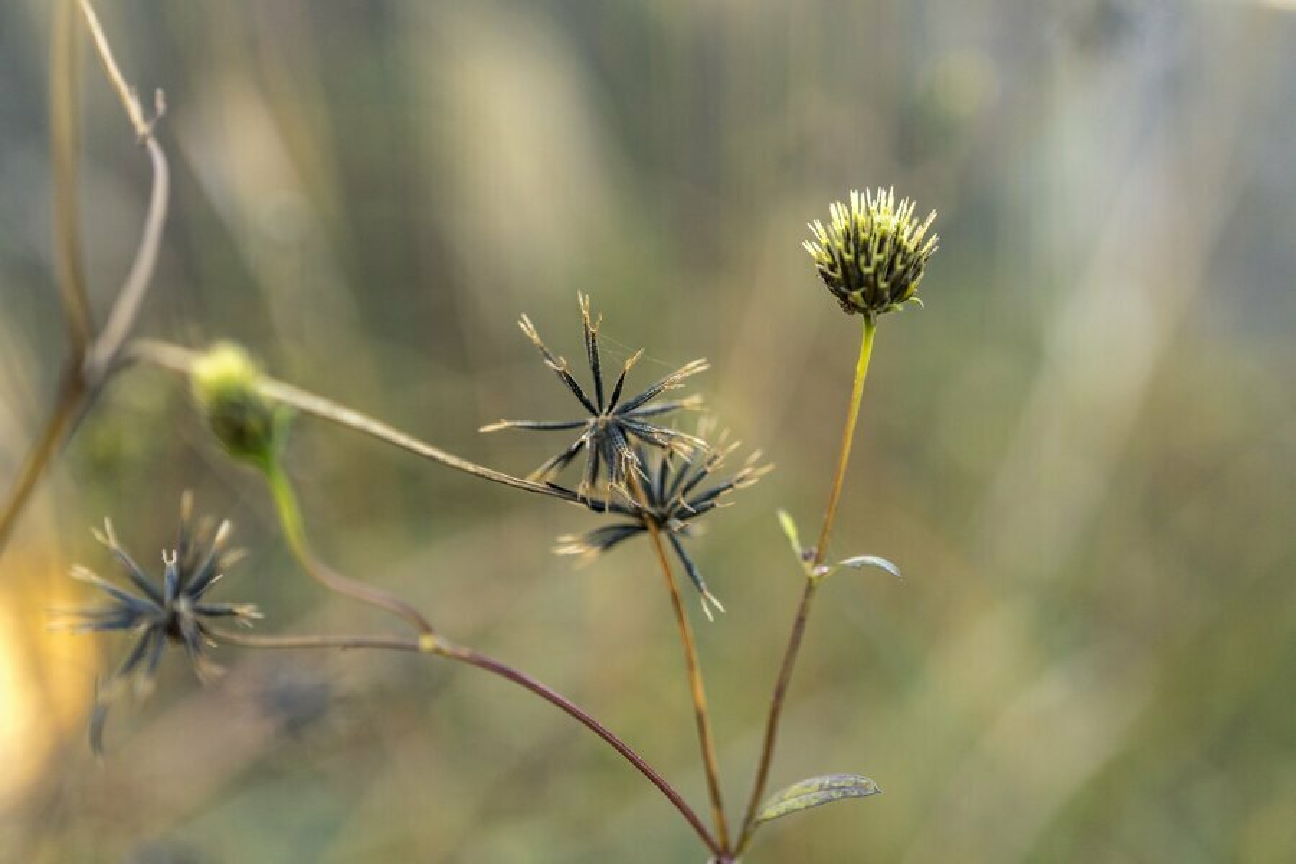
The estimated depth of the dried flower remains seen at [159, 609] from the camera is 6 in.
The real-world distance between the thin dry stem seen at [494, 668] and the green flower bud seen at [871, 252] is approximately 2 in.
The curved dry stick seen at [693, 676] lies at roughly 7 in from the camera.
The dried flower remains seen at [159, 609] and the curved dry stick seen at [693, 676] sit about 2 in from each other.
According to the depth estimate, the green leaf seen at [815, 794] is 7 in from the camera.
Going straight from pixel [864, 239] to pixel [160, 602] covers 3 in.
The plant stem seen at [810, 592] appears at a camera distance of 7 in.
